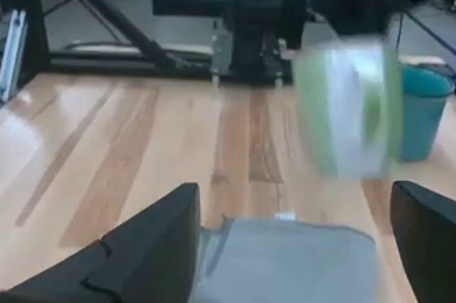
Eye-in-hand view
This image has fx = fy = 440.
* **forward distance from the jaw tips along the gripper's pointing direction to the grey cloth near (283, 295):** 19 cm
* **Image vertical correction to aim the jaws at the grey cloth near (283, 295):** down
